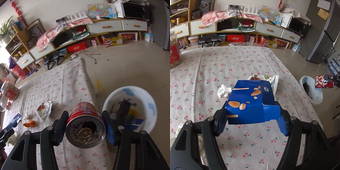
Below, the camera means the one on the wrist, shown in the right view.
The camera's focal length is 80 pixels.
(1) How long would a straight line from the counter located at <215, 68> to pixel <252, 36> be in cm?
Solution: Just about 110.2 cm.
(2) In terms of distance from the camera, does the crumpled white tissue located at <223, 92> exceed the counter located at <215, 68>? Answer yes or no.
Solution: No
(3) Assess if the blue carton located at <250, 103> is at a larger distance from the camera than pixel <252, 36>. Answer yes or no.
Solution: No
